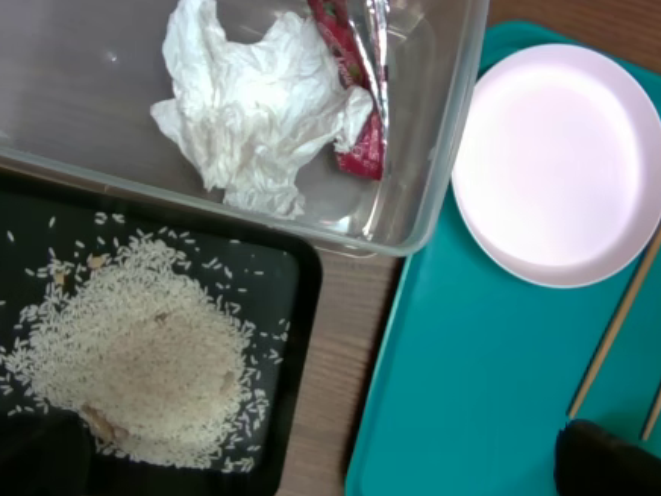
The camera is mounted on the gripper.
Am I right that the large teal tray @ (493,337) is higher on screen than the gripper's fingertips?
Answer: Yes.
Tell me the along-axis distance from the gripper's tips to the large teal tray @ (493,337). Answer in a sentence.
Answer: It's 0.256 m.
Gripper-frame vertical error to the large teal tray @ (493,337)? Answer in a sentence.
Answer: The gripper should go 0.151 m down.
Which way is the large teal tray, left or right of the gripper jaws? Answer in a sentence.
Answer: It's right for the large teal tray.
